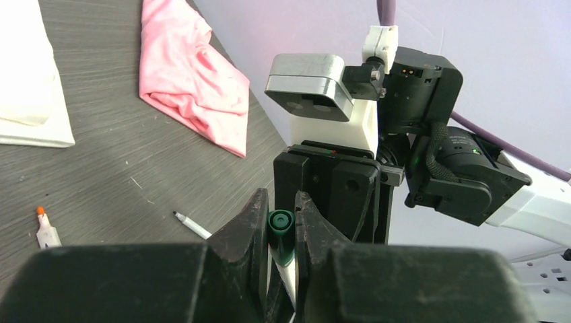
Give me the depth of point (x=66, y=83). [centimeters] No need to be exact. 30 cm
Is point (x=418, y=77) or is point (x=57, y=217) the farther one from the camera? point (x=57, y=217)
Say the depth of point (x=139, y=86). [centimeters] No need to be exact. 38 cm
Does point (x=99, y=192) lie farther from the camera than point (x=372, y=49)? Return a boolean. true
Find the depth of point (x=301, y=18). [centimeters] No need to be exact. 59 cm
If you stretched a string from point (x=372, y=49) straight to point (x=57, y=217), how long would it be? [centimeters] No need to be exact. 28 cm
